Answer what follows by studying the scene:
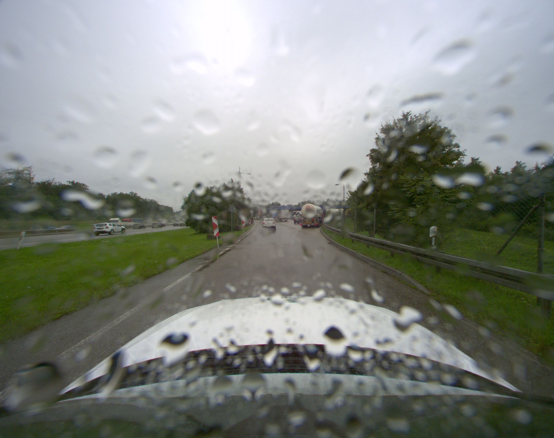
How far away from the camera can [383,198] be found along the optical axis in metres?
17.3

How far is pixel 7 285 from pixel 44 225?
295ft

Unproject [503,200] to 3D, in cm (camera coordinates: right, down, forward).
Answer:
(6386, -486, 5947)

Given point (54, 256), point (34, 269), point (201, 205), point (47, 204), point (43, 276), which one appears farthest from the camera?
point (47, 204)

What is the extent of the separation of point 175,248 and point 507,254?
4336 cm

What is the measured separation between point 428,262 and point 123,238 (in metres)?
22.0

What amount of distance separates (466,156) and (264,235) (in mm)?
19145

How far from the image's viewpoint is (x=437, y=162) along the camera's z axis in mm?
12196

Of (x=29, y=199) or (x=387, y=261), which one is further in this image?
(x=29, y=199)

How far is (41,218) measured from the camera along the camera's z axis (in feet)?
242

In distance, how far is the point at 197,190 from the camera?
75.3ft

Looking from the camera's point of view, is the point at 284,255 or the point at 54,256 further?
the point at 54,256

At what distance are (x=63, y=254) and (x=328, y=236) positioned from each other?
49.3 feet

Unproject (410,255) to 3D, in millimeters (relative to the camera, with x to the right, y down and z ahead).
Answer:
(3186, 912, 5105)

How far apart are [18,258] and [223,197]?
16.0 m

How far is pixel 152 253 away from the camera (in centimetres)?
806

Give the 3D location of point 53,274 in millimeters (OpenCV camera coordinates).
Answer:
(-5825, 1433, 5314)

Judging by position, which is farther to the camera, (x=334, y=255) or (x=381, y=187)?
(x=381, y=187)

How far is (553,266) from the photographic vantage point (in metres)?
24.2

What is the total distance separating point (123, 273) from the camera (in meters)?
5.52

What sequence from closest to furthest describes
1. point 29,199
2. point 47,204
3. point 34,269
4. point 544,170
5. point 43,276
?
point 43,276 < point 34,269 < point 544,170 < point 29,199 < point 47,204

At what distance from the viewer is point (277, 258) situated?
7771 mm

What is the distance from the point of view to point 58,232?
119 ft
